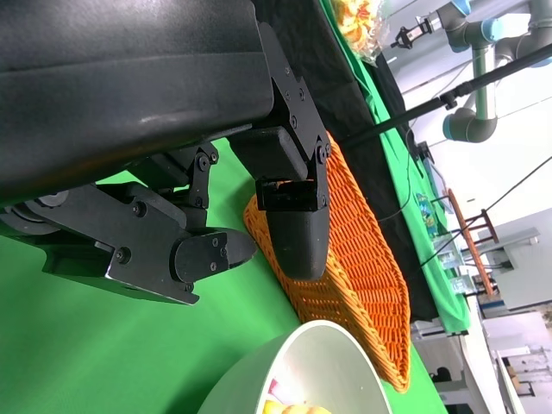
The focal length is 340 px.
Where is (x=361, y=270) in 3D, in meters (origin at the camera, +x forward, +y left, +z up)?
(0.499, -0.117, -0.092)

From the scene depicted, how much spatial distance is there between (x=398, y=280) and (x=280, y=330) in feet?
0.752

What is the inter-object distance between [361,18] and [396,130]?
31.8cm

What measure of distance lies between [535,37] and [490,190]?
77.4cm

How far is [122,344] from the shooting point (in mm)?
210

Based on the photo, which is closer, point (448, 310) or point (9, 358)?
point (9, 358)

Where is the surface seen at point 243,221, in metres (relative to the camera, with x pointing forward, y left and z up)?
(0.366, 0.042, -0.014)

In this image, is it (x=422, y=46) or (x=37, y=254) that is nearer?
(x=37, y=254)

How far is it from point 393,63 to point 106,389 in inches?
60.10

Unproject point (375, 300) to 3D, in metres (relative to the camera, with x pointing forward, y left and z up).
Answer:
(0.493, -0.136, -0.135)

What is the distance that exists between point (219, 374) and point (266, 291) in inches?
4.15

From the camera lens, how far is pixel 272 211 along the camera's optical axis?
0.148 metres

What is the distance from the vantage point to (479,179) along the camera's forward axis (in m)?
1.783

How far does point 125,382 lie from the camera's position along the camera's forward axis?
8.02 inches

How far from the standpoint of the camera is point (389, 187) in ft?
2.911

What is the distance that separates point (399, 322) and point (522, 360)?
260.46 inches

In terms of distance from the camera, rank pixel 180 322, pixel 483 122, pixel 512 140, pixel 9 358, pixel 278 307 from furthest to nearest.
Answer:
pixel 512 140
pixel 483 122
pixel 278 307
pixel 180 322
pixel 9 358

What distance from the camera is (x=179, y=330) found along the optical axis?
248 millimetres

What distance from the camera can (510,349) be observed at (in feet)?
17.848

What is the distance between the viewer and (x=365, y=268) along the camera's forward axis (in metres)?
0.498

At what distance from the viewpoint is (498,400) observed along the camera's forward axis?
1.249 meters

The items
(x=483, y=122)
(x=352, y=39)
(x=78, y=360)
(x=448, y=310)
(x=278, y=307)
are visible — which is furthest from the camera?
(x=483, y=122)

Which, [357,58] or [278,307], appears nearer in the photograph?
[278,307]
